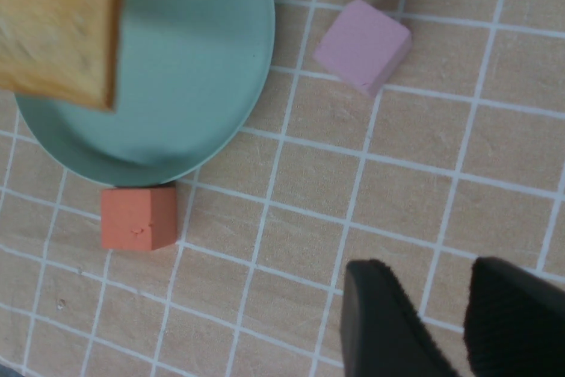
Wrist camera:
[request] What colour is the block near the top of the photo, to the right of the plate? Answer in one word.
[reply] Purple
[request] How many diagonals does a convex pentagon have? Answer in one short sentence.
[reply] A convex pentagon has five diagonals.
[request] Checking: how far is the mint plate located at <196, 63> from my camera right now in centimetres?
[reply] 34.2
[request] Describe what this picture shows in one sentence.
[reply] A round mint-green plate with a blurry tan object over it sits near an orange-red cube and a light purple block on a tan surface with white lines, with dark gripper fingers at the lower right.
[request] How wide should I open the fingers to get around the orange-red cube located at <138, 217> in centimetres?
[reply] 4.8
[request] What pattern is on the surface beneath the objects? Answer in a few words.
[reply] A grid of white lines
